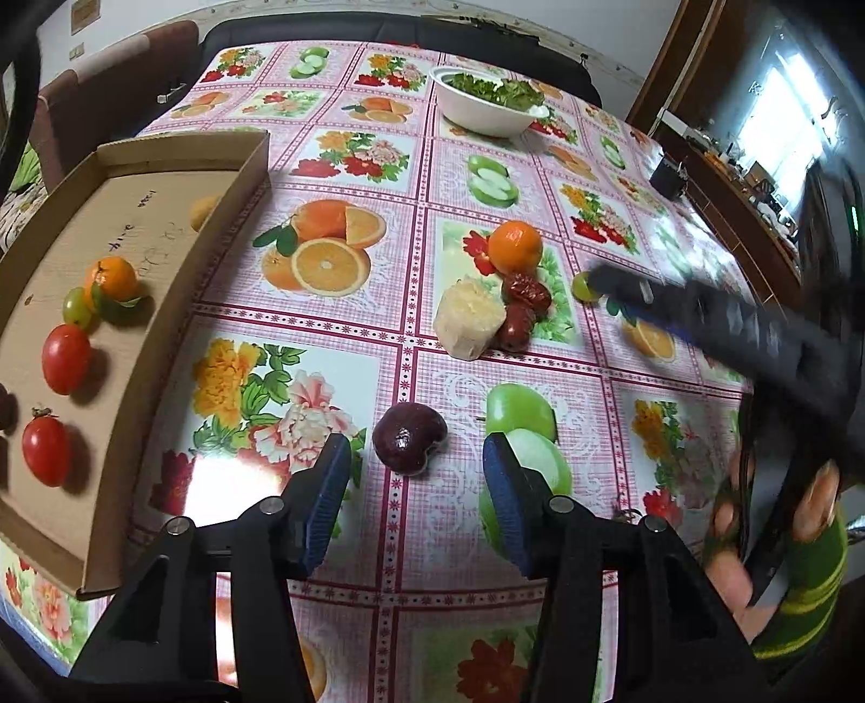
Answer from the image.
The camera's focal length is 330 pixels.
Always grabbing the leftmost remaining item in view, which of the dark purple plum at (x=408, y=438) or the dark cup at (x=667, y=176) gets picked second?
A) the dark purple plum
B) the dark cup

B

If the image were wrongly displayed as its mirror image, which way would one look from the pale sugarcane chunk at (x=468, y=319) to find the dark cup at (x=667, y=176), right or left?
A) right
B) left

B

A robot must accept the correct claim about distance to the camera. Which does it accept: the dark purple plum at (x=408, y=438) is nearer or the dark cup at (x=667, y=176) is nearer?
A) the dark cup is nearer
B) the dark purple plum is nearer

B

